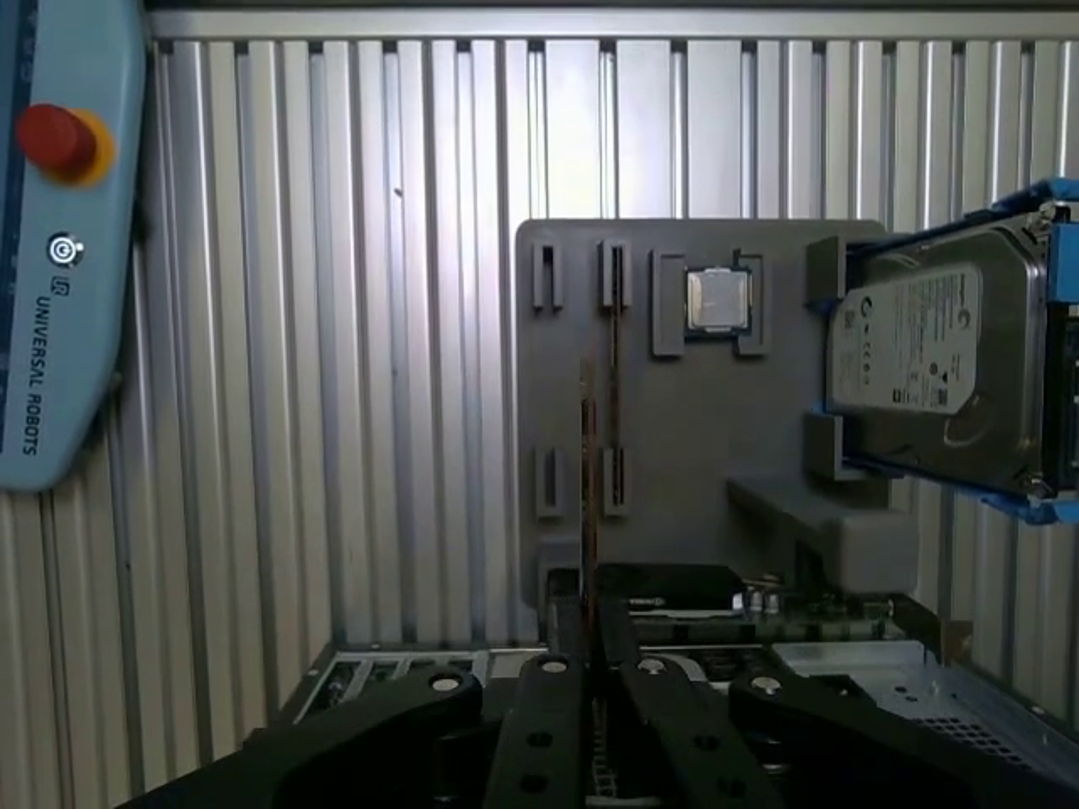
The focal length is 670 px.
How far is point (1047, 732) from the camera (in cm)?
29.6
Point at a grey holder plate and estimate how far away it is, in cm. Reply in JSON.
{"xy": [675, 439], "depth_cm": 37.1}
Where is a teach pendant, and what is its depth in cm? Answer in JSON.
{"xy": [59, 253], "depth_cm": 32.2}
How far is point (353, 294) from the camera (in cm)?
36.7
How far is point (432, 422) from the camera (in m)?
0.373
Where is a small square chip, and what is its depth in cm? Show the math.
Pixel: (717, 302)
Opposite edges: (687, 300), (751, 300)
Size in pixels = 751 − 687 = 64 px
Real size ≈ 3.5 cm
Depth = focal length × real size ÷ size in pixels = 670 × 3.5 ÷ 64 = 36.6 cm
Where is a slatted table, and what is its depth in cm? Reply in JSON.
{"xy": [305, 508], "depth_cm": 37.4}
